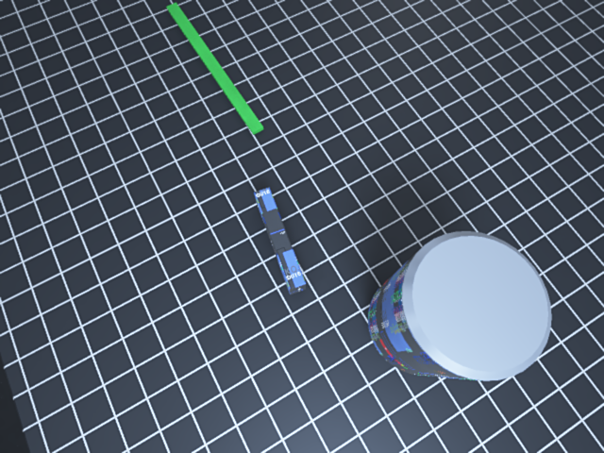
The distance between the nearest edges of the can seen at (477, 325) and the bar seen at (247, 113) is 171 mm.
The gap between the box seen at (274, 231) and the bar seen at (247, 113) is 65 mm.
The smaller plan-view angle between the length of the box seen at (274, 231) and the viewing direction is 22 degrees.
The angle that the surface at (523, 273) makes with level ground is 0 degrees.
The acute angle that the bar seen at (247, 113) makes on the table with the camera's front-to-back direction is 34 degrees.
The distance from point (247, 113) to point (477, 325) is 259 mm.
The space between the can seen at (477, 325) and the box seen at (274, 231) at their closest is 50 mm.
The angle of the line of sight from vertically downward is 20 degrees.
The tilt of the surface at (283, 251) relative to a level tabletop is 0 degrees.
